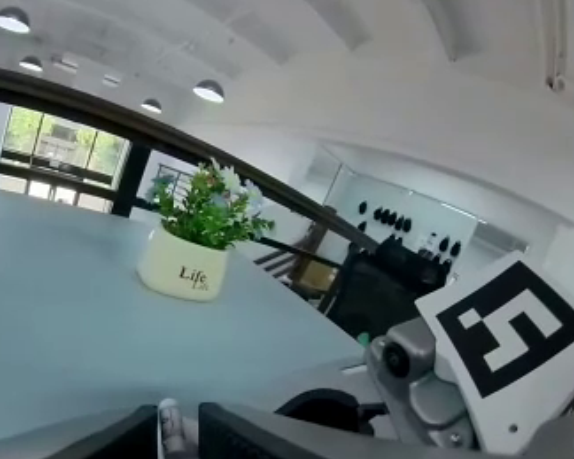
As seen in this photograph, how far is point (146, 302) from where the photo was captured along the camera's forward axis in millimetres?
270

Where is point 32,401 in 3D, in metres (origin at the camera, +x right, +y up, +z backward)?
(-0.138, -0.099, -0.085)

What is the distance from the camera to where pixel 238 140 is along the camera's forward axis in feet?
17.175

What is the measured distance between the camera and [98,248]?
336 millimetres

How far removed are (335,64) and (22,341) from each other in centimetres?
506.9

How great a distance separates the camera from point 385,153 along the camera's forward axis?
3739 mm

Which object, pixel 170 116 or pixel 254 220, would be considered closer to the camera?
pixel 254 220

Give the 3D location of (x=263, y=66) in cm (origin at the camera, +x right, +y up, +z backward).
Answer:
(-26.1, 307.1, -492.5)

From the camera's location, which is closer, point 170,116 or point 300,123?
point 300,123

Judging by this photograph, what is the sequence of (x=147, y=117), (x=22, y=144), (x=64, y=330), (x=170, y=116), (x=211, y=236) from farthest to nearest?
(x=170, y=116) → (x=22, y=144) → (x=147, y=117) → (x=211, y=236) → (x=64, y=330)

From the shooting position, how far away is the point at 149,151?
68.6cm

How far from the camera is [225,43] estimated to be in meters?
4.399

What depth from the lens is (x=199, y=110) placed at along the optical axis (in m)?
5.860

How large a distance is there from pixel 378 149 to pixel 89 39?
17.343 ft

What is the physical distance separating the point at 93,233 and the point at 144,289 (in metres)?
0.195

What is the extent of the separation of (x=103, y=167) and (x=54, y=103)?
5.753m

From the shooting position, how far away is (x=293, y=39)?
4.210 meters
